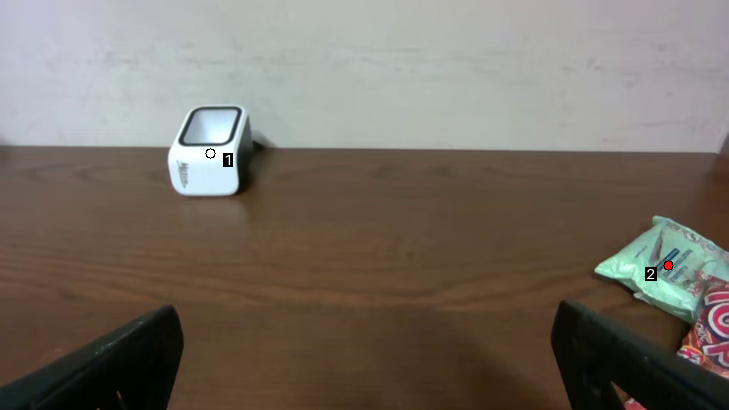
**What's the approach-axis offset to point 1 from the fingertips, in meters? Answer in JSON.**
{"estimate_m": 0.367}

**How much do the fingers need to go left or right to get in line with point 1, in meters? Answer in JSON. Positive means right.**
{"right_m": -0.189}

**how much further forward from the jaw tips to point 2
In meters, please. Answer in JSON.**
{"estimate_m": 0.207}

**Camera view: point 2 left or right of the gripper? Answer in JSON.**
{"estimate": "right"}

